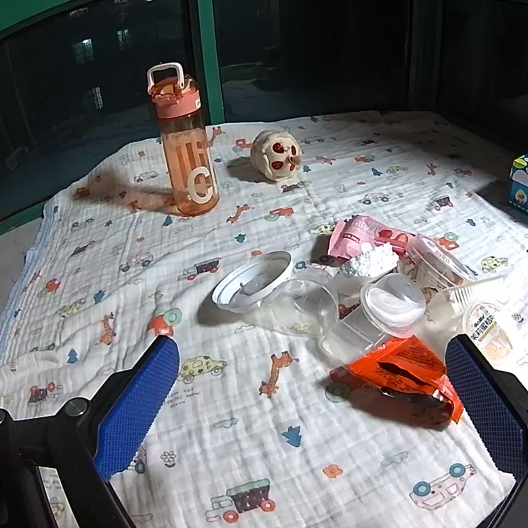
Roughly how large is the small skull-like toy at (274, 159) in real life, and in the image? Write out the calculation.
Physical span ≈ 9.0 cm
Endpoints: (270, 180), (282, 130)
Apparent span = √((282 − 270)² + (180 − 130)²) = 51 px
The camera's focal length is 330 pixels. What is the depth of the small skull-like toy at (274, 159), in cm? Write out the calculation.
Depth = focal length × physical span / apparent span = 330 × 9.0 / 51 = 58.2 cm
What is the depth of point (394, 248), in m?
0.392
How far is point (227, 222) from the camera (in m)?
0.478
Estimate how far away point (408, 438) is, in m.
0.223
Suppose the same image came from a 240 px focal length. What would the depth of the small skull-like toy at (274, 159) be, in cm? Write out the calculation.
Depth = focal length × physical span / apparent span = 240 × 9.0 / 51 = 42.4 cm
